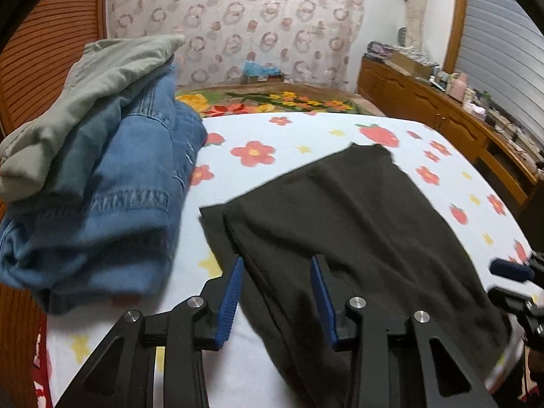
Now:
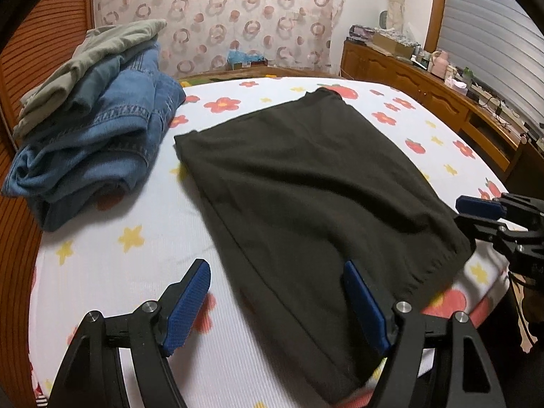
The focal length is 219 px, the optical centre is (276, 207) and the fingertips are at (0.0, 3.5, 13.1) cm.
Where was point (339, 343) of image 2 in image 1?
out of view
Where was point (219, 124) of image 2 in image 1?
[255, 189]
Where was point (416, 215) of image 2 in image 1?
[464, 309]
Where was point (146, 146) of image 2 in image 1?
[167, 237]
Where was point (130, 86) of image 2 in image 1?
[138, 148]
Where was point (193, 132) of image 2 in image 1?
[222, 206]
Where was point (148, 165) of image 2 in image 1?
[172, 257]
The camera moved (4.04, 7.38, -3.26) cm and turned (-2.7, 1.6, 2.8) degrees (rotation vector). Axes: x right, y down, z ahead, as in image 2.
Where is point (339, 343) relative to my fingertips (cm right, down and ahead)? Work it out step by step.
In image 1: out of view, so can't triangulate
Depth ~ 10.0 cm
Right of the camera ~ 3.4 cm
Down from the camera ~ 7.4 cm
Offset = (right, down, depth) - fingertips = (3.4, 7.4, 10.0) - (0.0, 3.5, 13.1) = (3.4, 3.9, -3.1) cm
Between the fingers? no
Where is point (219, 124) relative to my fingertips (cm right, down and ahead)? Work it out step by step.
In image 1: (255, 189)
Lens distortion: too large to triangulate
Depth ~ 24.3 cm
Right of the camera ~ -6.8 cm
Down from the camera ~ -9.9 cm
Offset = (right, down, depth) - fingertips = (-6.8, -9.9, 24.3) - (0.0, 3.5, 13.1) = (-6.8, -13.4, 11.2) cm
Between the fingers? no
